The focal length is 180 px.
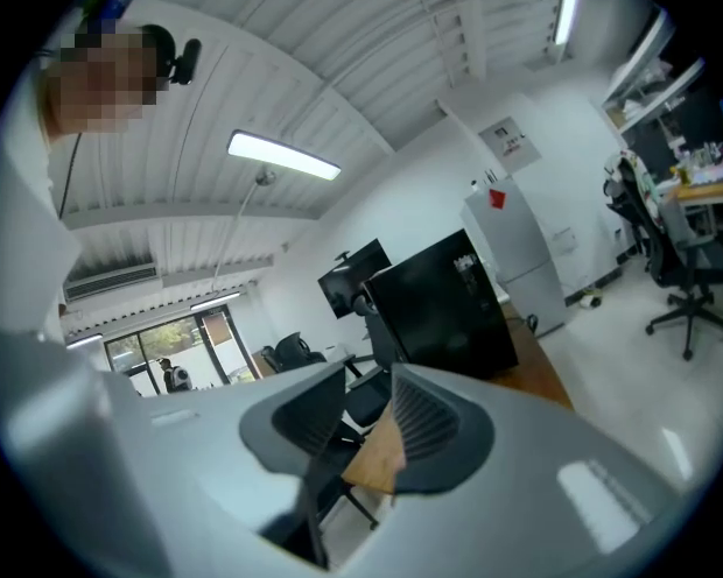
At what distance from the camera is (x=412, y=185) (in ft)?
6.39

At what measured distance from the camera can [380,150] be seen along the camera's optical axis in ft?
6.56

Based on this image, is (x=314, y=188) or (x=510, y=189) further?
(x=314, y=188)

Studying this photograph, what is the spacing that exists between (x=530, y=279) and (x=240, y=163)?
2.97 metres

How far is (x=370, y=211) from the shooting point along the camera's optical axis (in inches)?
92.03

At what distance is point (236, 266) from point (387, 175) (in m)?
3.38

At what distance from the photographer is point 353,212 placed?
8.154ft

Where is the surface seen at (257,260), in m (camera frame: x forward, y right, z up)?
(3.638, -2.382, 0.632)

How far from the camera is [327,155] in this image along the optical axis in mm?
1795

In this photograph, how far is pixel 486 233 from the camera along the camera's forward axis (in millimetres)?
1243

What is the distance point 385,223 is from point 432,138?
128.3 cm

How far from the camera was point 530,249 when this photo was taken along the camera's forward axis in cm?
111.0

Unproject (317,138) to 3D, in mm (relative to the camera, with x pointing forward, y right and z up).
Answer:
(1489, -485, 1617)

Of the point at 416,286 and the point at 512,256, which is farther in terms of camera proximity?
the point at 512,256

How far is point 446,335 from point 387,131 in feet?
8.05

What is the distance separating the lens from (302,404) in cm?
7.3

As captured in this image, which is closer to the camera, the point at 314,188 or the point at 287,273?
the point at 314,188

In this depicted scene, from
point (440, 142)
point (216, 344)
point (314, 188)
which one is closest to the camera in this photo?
point (440, 142)

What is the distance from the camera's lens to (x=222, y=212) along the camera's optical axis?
1.65 m

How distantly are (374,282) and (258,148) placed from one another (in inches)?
54.49

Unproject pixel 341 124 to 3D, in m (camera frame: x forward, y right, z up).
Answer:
(1.418, -0.232, 1.746)

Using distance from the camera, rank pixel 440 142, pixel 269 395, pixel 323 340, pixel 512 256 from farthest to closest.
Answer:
pixel 323 340
pixel 440 142
pixel 512 256
pixel 269 395

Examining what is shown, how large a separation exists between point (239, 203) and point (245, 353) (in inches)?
164.64
